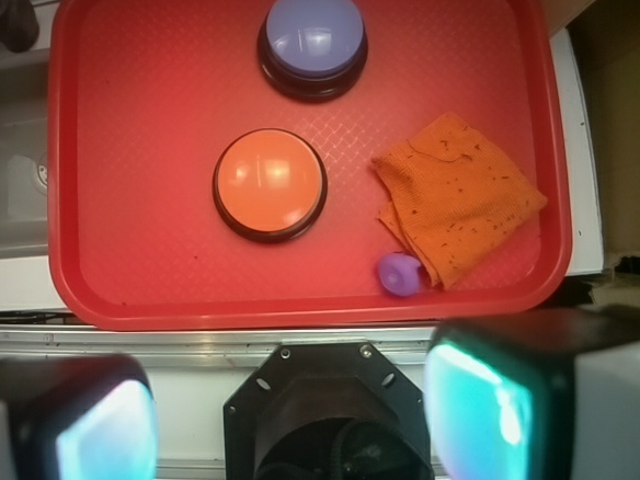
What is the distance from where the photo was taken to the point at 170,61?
0.284 meters

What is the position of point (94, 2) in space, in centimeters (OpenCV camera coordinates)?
(-19.2, -20.5, 28.1)

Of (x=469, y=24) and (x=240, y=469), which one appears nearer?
(x=240, y=469)

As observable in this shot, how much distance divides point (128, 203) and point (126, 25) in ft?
0.498

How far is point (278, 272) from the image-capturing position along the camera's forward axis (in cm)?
28.3

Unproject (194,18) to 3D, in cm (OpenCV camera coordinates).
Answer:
(-10.3, -18.5, 28.8)

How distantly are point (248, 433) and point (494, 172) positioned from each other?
26.0 cm

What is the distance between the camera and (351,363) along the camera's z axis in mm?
264

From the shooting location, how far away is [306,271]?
0.934 ft

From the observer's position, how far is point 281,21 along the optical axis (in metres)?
0.260

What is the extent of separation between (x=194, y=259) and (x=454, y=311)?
204mm

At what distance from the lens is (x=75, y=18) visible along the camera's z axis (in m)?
0.273

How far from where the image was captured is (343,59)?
0.263 metres

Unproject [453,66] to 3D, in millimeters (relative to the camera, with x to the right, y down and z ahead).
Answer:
(111, -144, 303)

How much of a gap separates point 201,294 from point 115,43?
0.725 feet

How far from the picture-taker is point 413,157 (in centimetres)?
26.7

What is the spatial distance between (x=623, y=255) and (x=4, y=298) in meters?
0.517

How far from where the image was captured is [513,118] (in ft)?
0.995

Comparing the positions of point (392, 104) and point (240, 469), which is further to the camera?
point (392, 104)

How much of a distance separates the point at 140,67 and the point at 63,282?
0.600 ft
